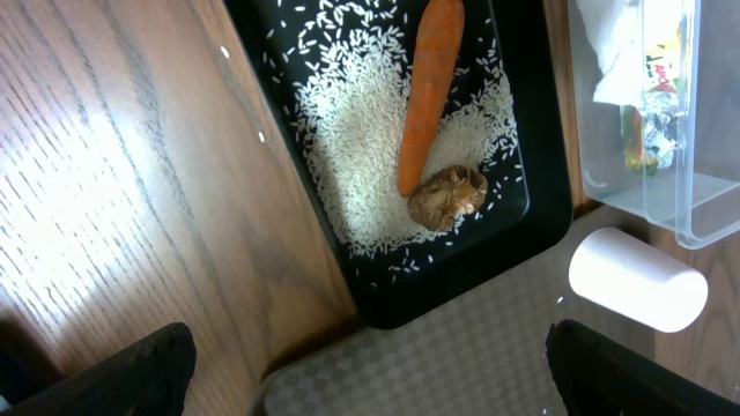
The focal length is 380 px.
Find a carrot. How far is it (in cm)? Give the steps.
Position in the image: (443, 19)
Edges: (411, 94), (445, 101)
Size in the image = √((445 - 411)² + (101 - 94)²) = 35 px
True size ≈ 2.3 cm
Distance = focal length · true size / size in the image = 380 · 2.3 / 35 = 25.0 cm
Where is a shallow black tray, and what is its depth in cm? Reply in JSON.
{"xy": [515, 232], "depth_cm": 32.8}
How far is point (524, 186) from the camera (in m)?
0.323
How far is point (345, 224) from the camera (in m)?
0.281
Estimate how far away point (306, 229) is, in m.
0.277
